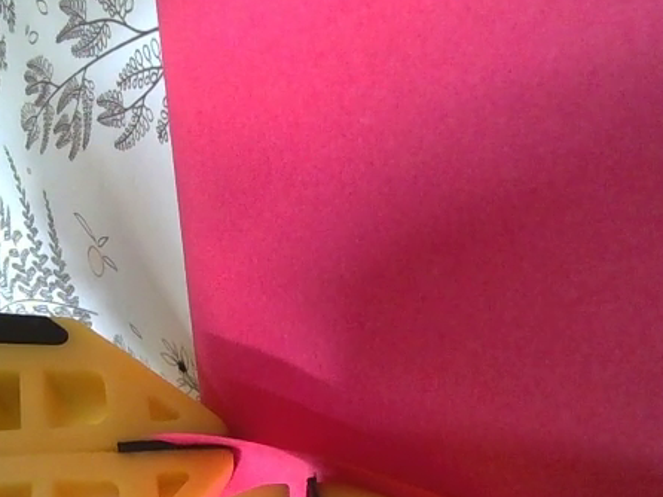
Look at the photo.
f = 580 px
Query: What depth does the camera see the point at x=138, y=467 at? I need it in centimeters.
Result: About 9.2 centimeters.
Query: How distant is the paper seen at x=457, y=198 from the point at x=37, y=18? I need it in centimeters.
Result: About 11.5 centimeters.
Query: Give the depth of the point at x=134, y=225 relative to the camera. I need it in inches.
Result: About 4.7 inches.
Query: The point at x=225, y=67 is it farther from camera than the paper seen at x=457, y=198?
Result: Yes.
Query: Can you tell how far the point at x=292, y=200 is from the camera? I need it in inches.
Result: About 3.3 inches.
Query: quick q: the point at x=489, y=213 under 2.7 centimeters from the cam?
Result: No.
